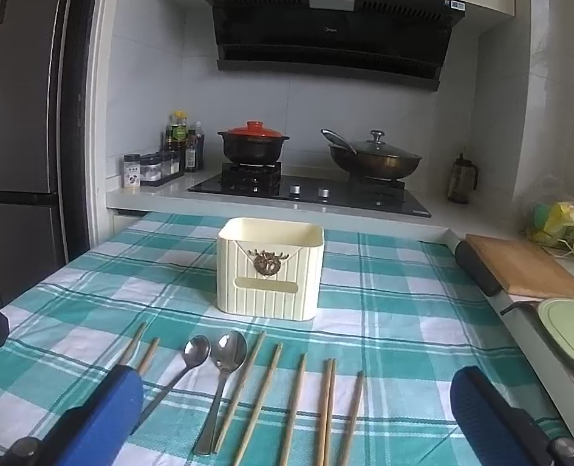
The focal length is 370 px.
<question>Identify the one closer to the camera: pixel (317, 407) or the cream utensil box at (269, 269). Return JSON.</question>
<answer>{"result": "pixel (317, 407)"}</answer>
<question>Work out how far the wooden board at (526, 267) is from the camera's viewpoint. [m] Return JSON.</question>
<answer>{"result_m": 0.652}</answer>
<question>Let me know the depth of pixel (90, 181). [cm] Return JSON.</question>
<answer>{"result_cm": 100.3}</answer>
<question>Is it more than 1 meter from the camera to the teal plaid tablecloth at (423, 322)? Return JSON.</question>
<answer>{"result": false}</answer>
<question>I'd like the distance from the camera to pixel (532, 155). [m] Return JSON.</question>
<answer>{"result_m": 0.949}</answer>
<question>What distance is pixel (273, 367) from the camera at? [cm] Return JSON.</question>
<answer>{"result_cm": 45.2}</answer>
